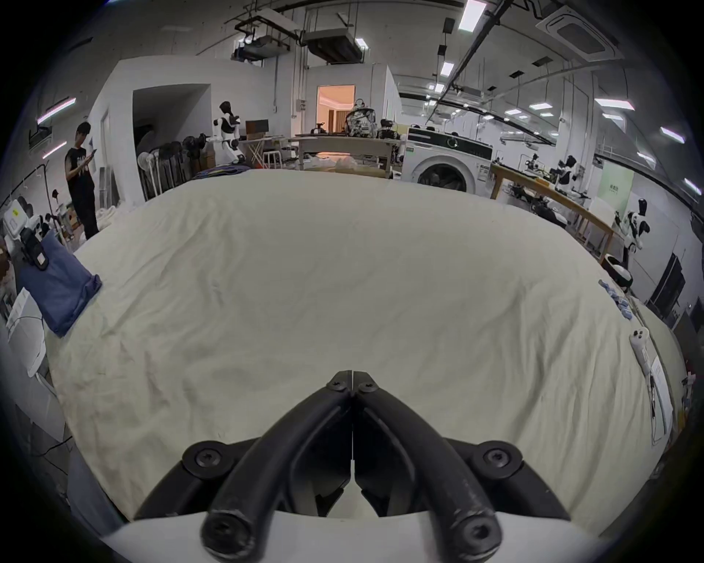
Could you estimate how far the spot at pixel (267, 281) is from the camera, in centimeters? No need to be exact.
26
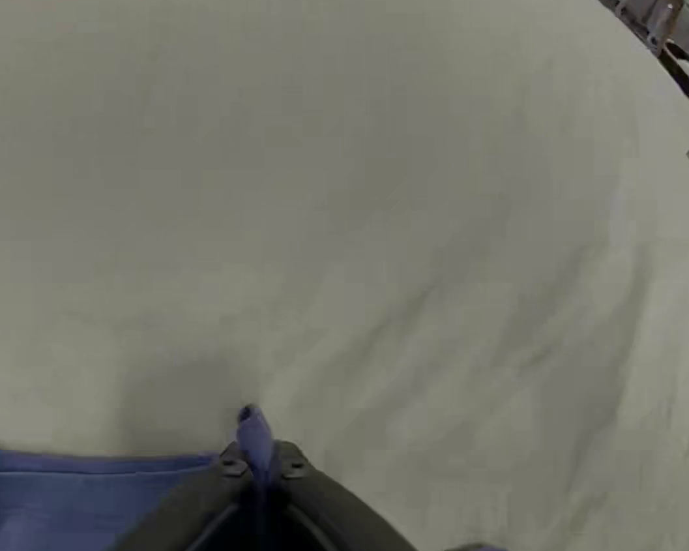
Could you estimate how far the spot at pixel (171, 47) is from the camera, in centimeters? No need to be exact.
20
